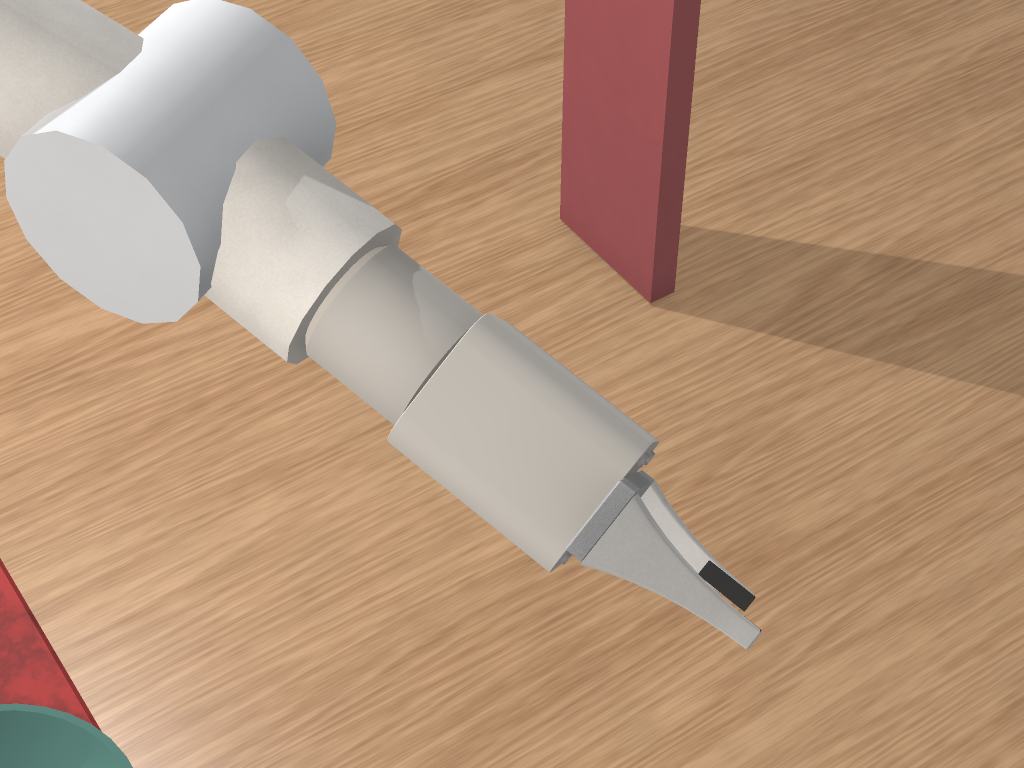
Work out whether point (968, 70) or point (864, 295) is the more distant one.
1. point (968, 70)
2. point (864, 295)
1. point (968, 70)
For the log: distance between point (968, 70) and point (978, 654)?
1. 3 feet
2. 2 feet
1. 3 feet
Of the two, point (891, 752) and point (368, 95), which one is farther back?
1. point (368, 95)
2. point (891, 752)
1. point (368, 95)
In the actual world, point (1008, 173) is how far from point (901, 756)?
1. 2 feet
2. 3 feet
2. 3 feet
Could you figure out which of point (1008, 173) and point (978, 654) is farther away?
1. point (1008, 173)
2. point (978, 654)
1. point (1008, 173)
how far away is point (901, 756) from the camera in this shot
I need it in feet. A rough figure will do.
5 feet
